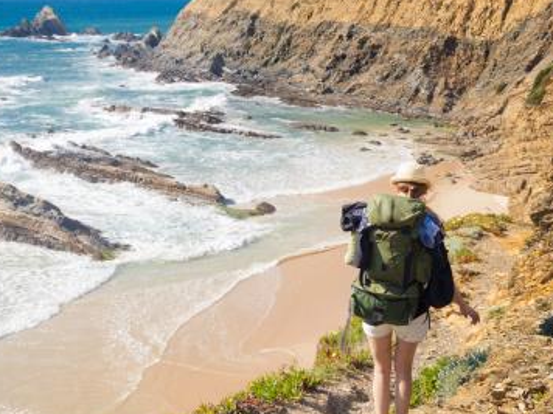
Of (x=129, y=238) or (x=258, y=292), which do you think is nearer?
(x=258, y=292)

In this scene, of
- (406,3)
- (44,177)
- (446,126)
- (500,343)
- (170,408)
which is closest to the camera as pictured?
(500,343)

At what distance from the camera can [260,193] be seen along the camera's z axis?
27.1 metres

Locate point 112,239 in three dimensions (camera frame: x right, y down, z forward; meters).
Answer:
(-5.07, 1.01, 20.38)

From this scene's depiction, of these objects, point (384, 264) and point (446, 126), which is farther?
point (446, 126)

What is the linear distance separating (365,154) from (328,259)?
54.5 ft

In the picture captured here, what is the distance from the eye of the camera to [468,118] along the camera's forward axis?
137 feet

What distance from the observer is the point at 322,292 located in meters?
16.4

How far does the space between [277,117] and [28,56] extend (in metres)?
47.5

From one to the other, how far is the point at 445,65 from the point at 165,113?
20.7m

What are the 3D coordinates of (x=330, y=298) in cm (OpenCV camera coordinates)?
(128, 221, 1597)

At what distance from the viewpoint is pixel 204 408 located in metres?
6.97

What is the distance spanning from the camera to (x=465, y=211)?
926 inches

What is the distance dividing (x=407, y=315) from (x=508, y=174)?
871 inches

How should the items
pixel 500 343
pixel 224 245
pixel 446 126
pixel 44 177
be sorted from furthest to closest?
pixel 446 126, pixel 44 177, pixel 224 245, pixel 500 343

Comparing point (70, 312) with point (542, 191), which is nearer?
point (542, 191)

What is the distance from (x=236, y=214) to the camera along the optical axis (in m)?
23.6

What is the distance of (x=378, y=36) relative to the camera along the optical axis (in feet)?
178

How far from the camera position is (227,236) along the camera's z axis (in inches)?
828

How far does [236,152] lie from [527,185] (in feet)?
53.1

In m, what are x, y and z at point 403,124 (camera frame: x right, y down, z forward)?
(7.99, -5.16, 43.25)

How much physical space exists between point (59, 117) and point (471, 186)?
26.7 meters

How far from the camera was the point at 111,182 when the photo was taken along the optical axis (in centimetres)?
2718
